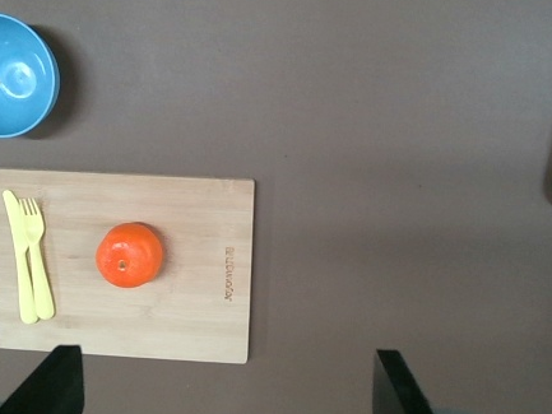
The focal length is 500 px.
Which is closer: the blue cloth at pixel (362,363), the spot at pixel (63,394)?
I don't see a blue cloth.
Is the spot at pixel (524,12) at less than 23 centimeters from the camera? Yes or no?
no
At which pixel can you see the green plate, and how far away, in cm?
I'd need a view that shows the green plate, and this one doesn't.
